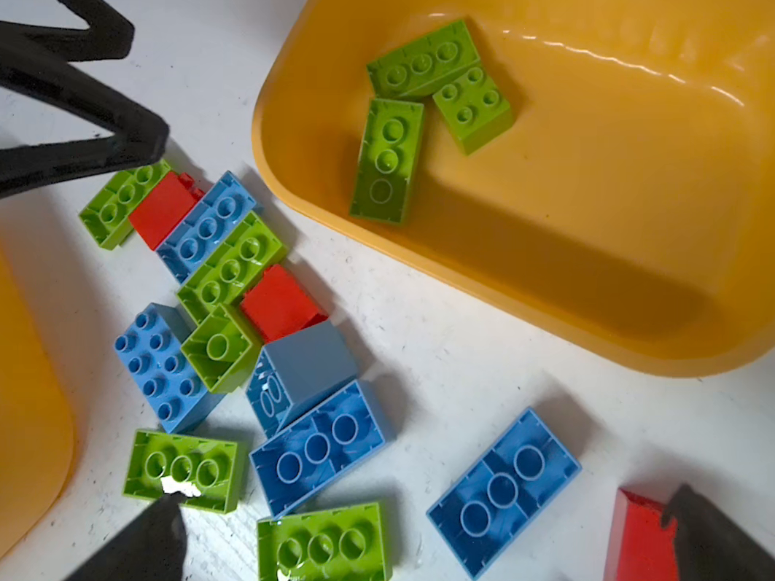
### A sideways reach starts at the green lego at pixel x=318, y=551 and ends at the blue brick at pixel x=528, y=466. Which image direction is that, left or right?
right

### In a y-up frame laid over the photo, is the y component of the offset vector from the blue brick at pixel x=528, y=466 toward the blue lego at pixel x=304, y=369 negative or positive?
positive

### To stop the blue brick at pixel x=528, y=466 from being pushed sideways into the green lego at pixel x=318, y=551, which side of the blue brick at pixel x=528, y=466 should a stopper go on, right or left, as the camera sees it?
left

